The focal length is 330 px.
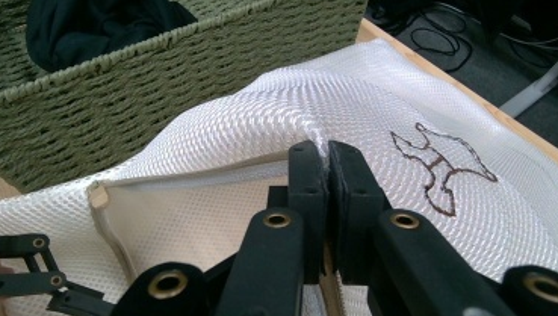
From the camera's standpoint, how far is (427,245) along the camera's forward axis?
6.3 cm

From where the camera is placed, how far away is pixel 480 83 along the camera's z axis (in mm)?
1424

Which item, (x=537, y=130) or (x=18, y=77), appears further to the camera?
(x=537, y=130)

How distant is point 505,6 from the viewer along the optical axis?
151.2 centimetres

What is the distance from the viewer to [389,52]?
41.2 cm

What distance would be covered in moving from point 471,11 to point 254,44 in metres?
1.856

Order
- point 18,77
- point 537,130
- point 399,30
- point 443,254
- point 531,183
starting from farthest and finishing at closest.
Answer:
1. point 399,30
2. point 537,130
3. point 18,77
4. point 531,183
5. point 443,254

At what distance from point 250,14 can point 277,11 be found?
3.1 centimetres

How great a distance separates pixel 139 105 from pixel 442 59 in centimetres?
156.3

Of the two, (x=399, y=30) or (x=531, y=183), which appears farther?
(x=399, y=30)

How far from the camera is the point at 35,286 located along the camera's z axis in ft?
0.583

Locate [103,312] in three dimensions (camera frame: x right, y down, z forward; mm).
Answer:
(-101, 89, 193)

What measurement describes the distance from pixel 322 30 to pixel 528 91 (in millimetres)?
1464

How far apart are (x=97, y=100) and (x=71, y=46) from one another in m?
0.054

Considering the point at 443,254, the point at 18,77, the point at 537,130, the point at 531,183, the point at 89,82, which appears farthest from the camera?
the point at 537,130

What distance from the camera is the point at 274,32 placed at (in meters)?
0.311

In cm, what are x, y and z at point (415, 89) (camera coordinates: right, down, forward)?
(15.7, -7.9, 37.2)

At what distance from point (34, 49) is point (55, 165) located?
0.134 metres

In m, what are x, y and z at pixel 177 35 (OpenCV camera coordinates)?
(-0.075, -0.091, 0.247)

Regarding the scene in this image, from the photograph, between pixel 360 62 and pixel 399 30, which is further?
pixel 399 30

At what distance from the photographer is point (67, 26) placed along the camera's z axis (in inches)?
10.96

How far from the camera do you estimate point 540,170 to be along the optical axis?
12.47 inches

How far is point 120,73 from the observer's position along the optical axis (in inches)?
9.40
